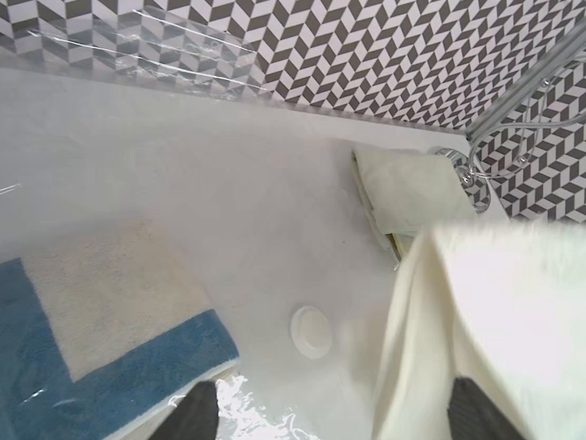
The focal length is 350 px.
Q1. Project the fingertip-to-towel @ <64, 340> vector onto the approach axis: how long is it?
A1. Approx. 14.2 centimeters.

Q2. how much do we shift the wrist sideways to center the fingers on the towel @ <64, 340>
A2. For the towel @ <64, 340>: 19.8 centimeters to the left.

